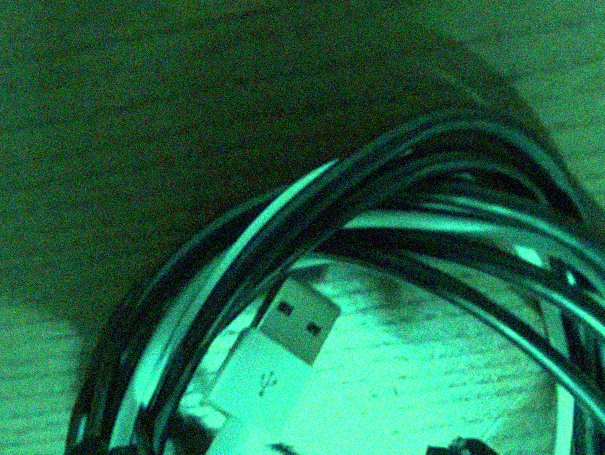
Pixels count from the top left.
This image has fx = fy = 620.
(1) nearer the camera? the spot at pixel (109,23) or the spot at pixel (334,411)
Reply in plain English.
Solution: The spot at pixel (109,23) is closer.
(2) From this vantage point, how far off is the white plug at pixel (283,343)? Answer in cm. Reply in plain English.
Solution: I'd estimate 10.0 cm.
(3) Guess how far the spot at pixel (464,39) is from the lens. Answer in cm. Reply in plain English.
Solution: Around 10.5 cm.
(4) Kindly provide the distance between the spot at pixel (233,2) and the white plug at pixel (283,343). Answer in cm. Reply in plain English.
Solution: 5.5 cm
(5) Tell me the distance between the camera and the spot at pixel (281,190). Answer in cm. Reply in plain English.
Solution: Roughly 9.9 cm from the viewpoint.
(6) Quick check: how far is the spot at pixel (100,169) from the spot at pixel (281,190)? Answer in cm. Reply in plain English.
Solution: approx 3.2 cm
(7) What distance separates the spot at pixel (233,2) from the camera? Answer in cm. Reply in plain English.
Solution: 10.1 cm from the camera.
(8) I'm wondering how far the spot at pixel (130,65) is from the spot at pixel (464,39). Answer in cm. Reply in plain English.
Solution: That's roughly 5.5 cm.
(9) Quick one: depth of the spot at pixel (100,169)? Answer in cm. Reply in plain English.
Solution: The depth is 10.6 cm.
